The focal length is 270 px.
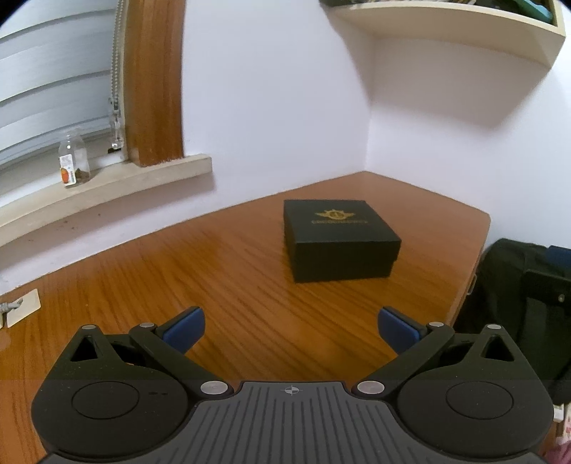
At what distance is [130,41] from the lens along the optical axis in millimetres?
259

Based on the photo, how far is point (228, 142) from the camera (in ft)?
1.487

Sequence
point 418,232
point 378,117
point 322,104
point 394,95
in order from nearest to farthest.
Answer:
1. point 418,232
2. point 322,104
3. point 394,95
4. point 378,117

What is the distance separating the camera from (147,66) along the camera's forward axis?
284mm

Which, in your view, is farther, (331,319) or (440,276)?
(440,276)

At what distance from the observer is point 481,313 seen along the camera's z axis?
0.438 m

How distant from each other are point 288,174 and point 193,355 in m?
0.464

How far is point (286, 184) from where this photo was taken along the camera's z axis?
0.602m

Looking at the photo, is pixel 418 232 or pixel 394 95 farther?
pixel 394 95

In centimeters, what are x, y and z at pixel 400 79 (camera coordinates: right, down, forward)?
(31.7, -47.1, 62.1)

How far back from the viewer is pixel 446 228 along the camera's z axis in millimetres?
481

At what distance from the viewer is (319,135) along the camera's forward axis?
61.4cm

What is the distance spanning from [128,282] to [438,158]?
77.1cm

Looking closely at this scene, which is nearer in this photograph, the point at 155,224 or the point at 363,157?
the point at 155,224

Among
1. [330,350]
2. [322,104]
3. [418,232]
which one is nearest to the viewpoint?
[330,350]

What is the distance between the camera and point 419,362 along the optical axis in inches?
2.68

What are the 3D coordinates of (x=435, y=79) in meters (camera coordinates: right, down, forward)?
(0.394, -0.446, 0.551)

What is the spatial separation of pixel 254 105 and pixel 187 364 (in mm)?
489

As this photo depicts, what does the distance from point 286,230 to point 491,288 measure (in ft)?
1.548

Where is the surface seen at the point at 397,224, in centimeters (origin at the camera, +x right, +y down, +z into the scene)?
(20.1, -3.4, 47.7)

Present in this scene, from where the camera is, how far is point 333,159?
0.693 m

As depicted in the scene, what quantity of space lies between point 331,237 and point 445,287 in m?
0.178
